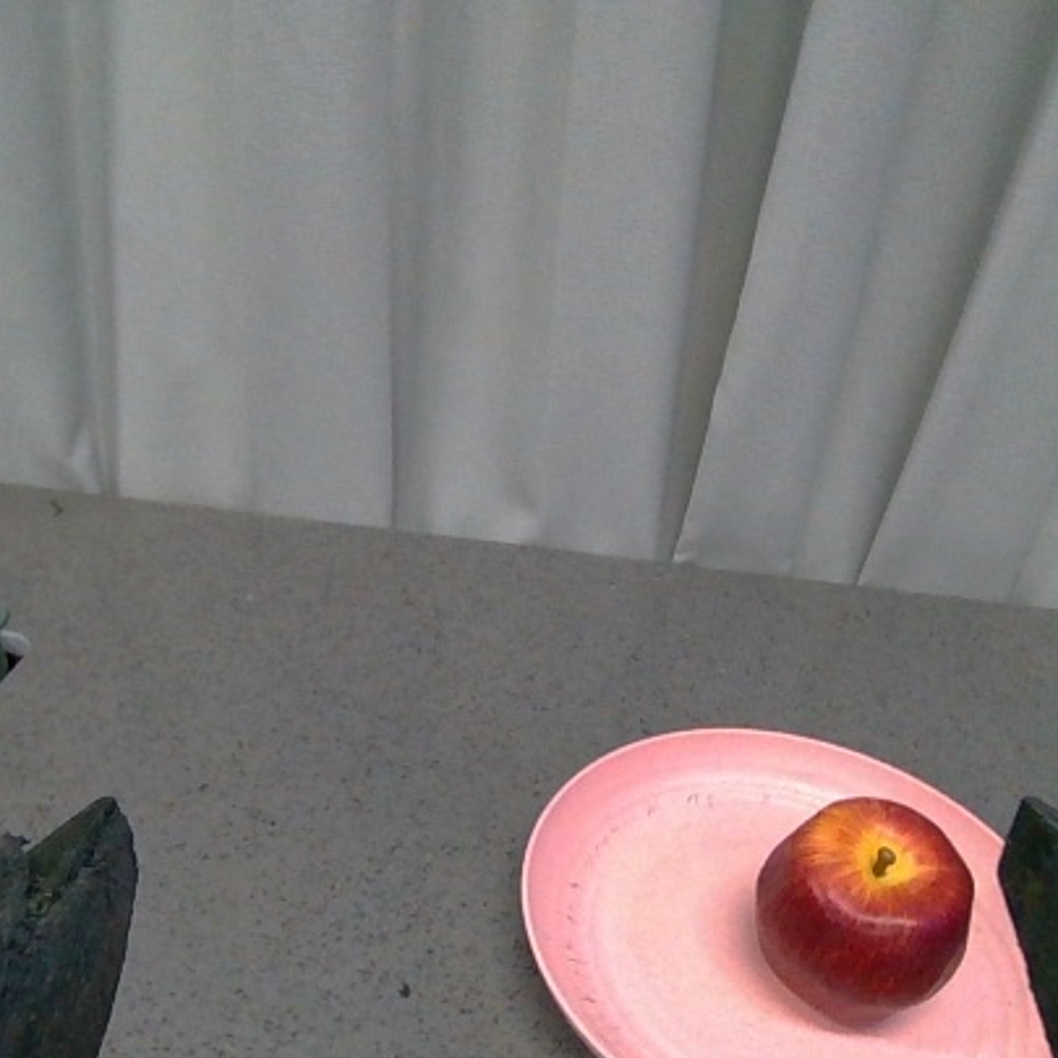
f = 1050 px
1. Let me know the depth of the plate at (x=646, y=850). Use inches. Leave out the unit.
19.1
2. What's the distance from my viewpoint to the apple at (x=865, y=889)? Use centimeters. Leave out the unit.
38.0
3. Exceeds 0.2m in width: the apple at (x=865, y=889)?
Nope
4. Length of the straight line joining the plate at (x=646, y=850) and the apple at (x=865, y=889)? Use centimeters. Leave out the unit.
12.2
